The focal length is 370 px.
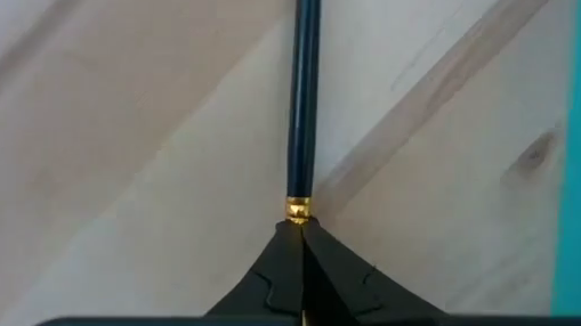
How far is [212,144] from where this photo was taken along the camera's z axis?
0.384 feet

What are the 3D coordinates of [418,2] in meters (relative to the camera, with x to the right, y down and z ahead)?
(0.040, -0.051, 0.121)

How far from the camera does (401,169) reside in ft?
0.418

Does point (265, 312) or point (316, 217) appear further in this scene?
point (316, 217)

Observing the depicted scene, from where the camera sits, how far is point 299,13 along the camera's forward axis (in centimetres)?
11.3

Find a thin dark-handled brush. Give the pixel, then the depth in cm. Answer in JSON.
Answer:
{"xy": [304, 89], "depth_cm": 11.4}

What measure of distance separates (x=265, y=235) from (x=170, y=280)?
36 mm

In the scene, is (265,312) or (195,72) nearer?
(265,312)

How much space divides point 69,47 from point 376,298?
0.358ft

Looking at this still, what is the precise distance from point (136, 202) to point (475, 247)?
119 mm

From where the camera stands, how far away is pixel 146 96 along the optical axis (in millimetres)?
112

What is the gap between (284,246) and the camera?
0.086 meters

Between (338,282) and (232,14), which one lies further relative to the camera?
(232,14)

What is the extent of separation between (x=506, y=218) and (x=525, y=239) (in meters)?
0.012

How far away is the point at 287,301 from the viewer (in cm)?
6.2

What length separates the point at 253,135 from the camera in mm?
119

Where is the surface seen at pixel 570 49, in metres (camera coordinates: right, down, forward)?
(0.093, -0.038, 0.130)

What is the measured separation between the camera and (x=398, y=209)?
12.9cm
